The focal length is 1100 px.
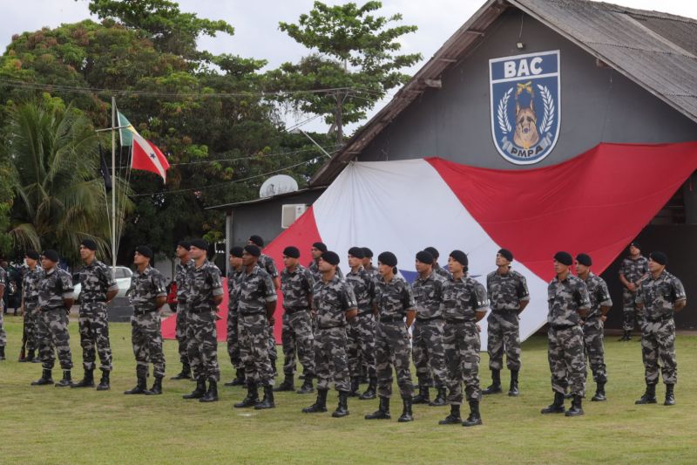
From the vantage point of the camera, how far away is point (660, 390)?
13.3 meters

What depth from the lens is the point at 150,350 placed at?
44.5 ft

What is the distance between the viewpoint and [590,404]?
12.4 m

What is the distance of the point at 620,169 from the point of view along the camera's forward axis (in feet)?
64.2

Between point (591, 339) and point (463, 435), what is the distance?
3.44 meters

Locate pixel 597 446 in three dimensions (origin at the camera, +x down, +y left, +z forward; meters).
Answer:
(1.83, -2.13, 9.41)

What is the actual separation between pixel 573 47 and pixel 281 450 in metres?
13.6

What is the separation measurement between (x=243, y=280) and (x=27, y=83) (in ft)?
82.7

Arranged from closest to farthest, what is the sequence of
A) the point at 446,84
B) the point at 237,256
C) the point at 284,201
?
the point at 237,256
the point at 446,84
the point at 284,201

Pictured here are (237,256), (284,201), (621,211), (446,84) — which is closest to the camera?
(237,256)

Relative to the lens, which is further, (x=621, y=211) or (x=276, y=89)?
(x=276, y=89)

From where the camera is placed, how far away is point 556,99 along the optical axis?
2116 cm

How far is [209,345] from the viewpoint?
12.7 metres

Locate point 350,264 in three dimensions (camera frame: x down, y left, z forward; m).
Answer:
(0.38, -0.03, 12.89)

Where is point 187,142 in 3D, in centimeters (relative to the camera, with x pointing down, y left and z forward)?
(-319, 572, 3903)

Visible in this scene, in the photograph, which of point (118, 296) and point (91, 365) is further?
point (118, 296)

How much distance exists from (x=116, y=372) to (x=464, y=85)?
32.8 ft

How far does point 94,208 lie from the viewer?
3150 cm

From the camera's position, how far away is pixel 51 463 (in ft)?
29.0

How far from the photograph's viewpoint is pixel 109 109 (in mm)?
37500

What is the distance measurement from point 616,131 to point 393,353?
1057 cm

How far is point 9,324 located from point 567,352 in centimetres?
1766

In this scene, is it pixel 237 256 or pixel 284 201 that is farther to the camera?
pixel 284 201
